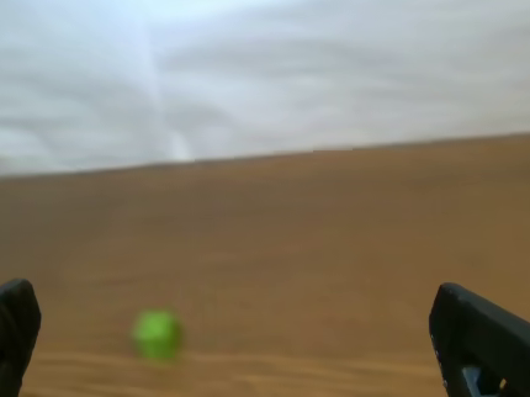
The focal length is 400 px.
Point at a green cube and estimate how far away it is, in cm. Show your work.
Pixel: (155, 333)
Endpoints: (133, 335), (180, 335)
Apparent size = 180 - 133 = 47 px
True size ~ 3.9 cm
Distance from the camera = focal length * true size / apparent size = 400 * 3.9 / 47 = 33.2 cm
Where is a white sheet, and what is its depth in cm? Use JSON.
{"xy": [77, 62], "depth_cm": 59.7}
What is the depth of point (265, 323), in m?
0.331
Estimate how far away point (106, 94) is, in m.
0.618
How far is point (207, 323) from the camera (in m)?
0.340
